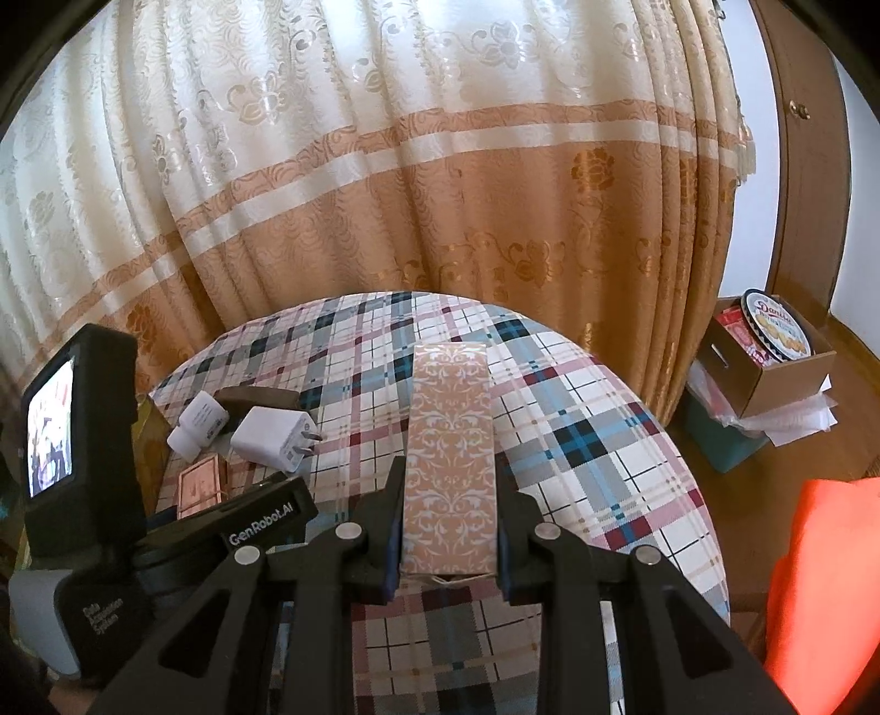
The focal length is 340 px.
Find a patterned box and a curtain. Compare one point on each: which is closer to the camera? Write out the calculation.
Patterned box: pixel (451, 456), depth ≈ 9.6 cm
Curtain: pixel (440, 192), depth ≈ 36.4 cm
Comparison: 9.6 < 36.4
Closer to the camera: patterned box
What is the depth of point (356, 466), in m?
0.190
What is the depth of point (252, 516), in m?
0.106
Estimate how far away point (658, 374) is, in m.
0.582
